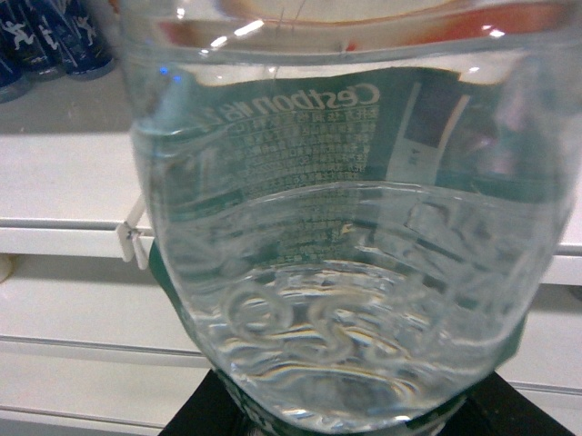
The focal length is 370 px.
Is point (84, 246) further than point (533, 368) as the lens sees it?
No

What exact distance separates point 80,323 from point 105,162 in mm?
346

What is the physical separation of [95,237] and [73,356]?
1.224 ft

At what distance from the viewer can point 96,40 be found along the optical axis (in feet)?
1.644

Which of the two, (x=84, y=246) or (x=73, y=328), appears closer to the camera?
(x=84, y=246)

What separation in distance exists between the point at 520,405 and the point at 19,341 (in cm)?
73.4

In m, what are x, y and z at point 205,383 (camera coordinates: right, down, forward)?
(-0.019, 0.033, 0.074)

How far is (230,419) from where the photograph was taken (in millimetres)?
67

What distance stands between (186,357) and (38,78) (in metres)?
0.463

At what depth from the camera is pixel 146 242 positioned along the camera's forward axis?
31.2 cm

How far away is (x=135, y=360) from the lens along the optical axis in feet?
1.834

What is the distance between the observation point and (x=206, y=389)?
7.3 cm

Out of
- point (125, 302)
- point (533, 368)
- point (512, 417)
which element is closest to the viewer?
point (512, 417)

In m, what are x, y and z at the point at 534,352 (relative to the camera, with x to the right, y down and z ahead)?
(0.320, 0.172, 0.486)

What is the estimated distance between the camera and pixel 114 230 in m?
0.315

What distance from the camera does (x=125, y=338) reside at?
1.850 feet

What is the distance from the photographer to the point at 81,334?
0.575 meters

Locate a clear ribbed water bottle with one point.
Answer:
(346, 227)
